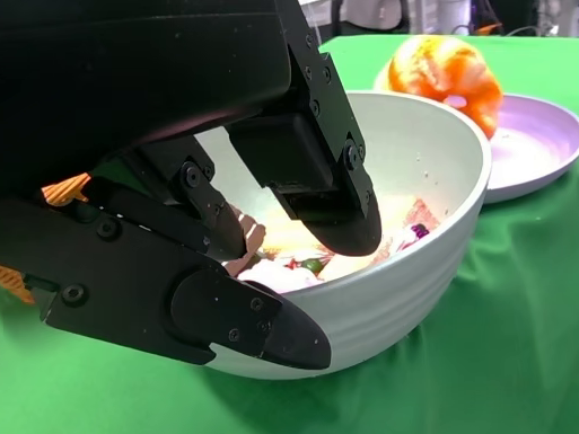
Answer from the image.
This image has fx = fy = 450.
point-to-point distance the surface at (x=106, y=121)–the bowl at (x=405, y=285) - 14cm
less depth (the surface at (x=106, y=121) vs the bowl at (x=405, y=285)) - The surface at (x=106, y=121)
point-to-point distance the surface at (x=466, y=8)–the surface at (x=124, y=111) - 276cm
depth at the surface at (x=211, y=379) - 24cm
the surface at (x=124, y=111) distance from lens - 7cm
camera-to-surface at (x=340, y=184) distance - 15cm
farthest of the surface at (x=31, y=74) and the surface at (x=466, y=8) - The surface at (x=466, y=8)
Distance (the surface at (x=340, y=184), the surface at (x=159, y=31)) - 9cm
